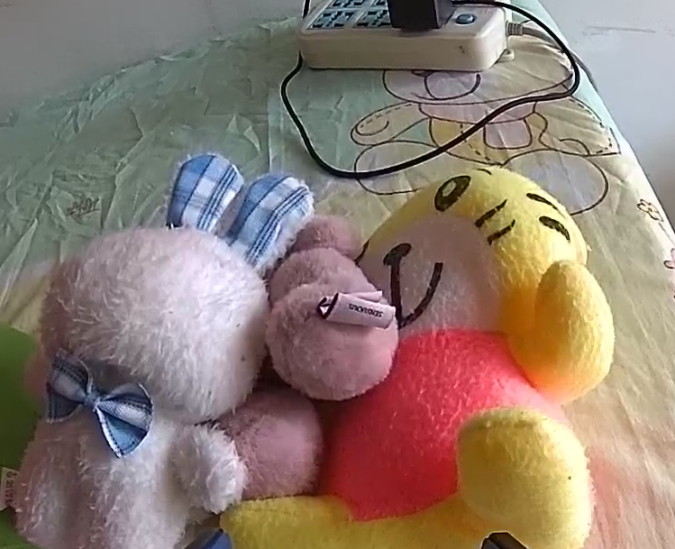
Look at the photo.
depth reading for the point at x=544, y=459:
16 cm.
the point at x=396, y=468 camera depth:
20 cm.
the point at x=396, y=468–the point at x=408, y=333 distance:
5 cm.
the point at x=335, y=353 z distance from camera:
20 cm.
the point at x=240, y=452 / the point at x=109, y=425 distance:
4 cm.
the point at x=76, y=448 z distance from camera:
21 cm.
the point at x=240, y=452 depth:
21 cm.
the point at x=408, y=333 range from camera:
24 cm.
